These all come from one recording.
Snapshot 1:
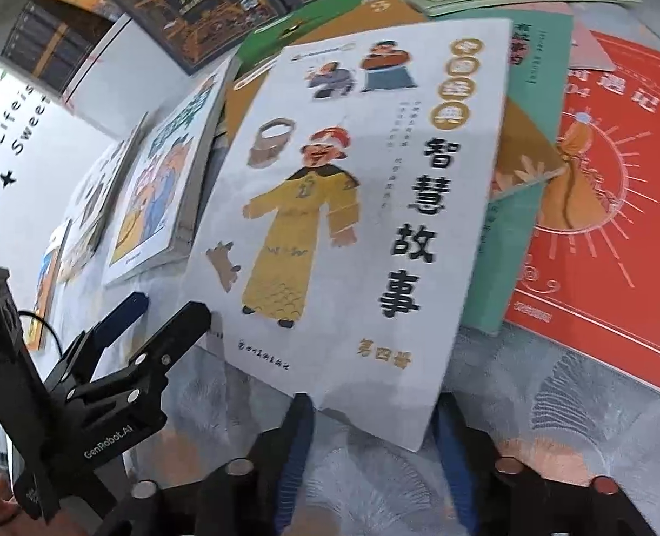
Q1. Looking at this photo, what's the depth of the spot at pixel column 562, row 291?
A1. approximately 9.6 centimeters

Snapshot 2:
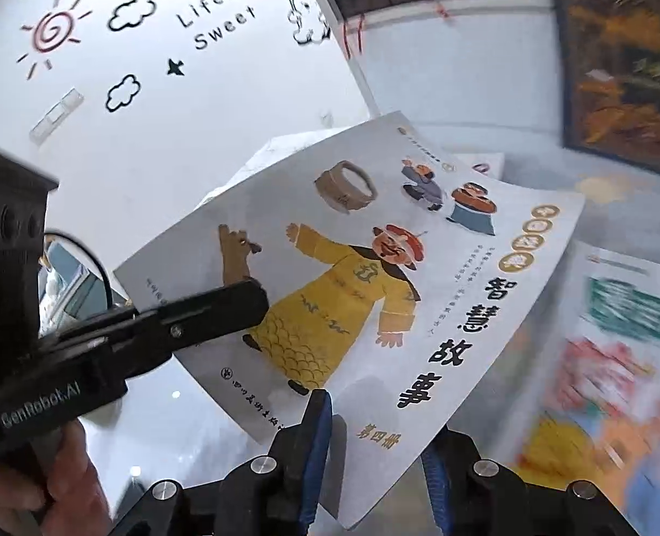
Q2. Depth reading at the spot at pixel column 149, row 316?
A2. approximately 10.7 centimeters

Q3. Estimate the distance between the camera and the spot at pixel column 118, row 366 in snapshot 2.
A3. approximately 8.9 centimeters

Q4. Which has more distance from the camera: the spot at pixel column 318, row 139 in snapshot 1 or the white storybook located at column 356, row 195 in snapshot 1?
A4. the spot at pixel column 318, row 139 in snapshot 1

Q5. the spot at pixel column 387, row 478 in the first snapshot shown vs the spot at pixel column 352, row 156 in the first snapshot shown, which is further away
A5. the spot at pixel column 352, row 156 in the first snapshot shown

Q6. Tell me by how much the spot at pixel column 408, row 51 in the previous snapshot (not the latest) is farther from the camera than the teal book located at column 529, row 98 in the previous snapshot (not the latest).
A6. approximately 3.6 centimeters

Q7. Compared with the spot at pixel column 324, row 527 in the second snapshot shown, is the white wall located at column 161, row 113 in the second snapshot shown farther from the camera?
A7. yes

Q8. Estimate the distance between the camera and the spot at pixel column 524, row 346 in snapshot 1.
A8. approximately 10.1 centimeters

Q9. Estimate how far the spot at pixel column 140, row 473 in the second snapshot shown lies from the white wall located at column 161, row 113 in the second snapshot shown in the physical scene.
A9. approximately 135.2 centimeters

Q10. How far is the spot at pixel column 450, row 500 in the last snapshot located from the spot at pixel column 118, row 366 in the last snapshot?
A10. approximately 10.2 centimeters

